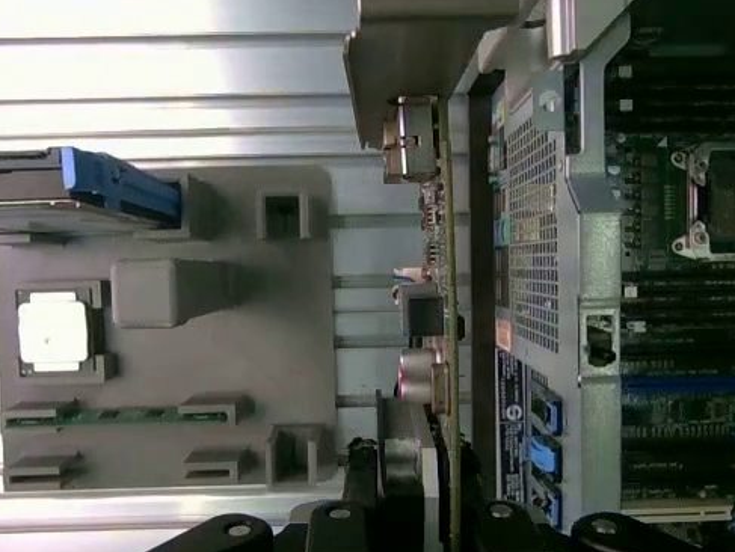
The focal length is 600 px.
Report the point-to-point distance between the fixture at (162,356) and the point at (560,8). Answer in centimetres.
About 30.7 centimetres.
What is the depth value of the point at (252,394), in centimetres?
About 39.0 centimetres.
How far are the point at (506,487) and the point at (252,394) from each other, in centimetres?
About 17.5 centimetres.
